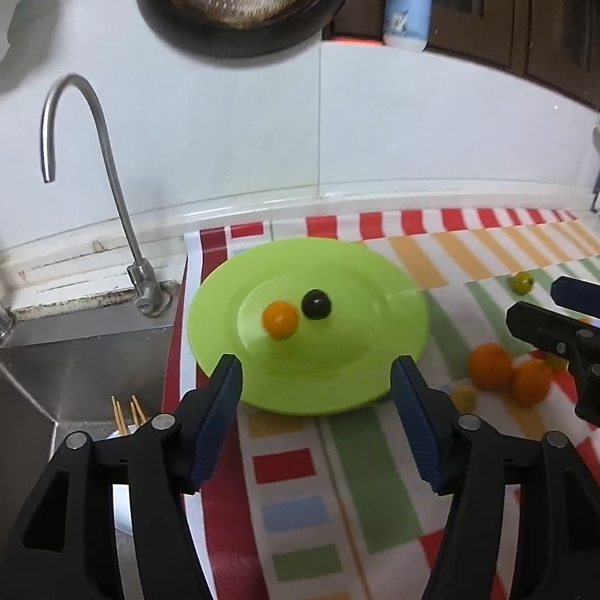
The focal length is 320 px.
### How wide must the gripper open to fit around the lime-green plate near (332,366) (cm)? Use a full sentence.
The physical width of the lime-green plate near (332,366) comes out to 21.3 centimeters.

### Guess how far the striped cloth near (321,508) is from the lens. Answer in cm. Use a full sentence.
From the viewpoint of this photo, the striped cloth near (321,508) is 16.6 centimeters away.

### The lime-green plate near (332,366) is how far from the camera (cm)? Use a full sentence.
The lime-green plate near (332,366) lies at roughly 25.2 centimeters from the camera.

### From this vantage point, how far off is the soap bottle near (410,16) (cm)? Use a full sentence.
The estimated depth of the soap bottle near (410,16) from the camera is 27.6 centimeters.

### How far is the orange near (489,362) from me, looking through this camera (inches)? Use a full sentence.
The z-distance from the camera to the orange near (489,362) is 8.7 inches.

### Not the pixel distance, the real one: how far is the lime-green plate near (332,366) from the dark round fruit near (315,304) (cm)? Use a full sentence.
The segment joining the lime-green plate near (332,366) and the dark round fruit near (315,304) has a length of 5.8 centimeters.

